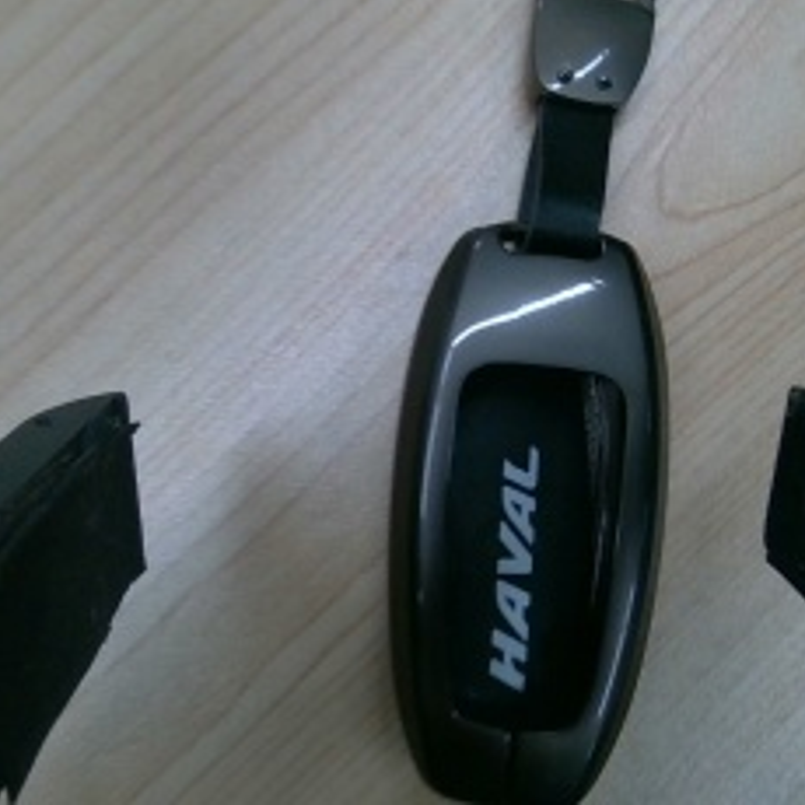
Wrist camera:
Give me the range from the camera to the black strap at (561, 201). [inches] 4.8 inches
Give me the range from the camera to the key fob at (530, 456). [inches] 4.5 inches
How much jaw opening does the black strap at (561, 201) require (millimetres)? 13 millimetres
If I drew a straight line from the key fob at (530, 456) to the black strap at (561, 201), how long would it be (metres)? 0.042 metres
